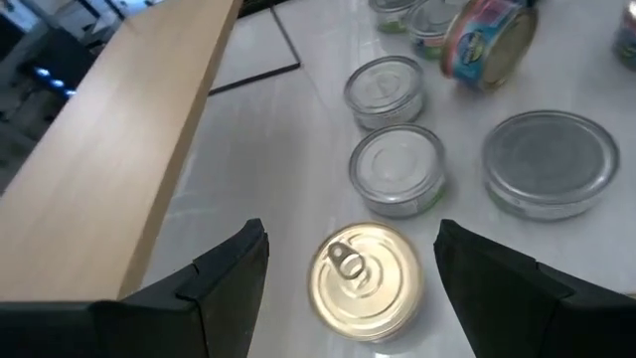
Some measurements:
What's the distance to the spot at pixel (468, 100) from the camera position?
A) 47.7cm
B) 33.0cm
B)

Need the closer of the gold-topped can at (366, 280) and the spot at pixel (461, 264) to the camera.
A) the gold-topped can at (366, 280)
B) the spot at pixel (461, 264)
B)

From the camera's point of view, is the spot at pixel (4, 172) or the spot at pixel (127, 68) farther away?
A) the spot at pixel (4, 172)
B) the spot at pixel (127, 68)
A)

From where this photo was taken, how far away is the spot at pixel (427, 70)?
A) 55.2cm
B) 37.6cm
B)

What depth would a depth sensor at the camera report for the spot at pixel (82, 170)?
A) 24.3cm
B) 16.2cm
A)

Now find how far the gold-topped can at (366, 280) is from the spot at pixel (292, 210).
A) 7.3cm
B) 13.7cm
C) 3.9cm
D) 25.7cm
B)

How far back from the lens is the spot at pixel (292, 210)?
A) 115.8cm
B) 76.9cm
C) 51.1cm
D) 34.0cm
D)

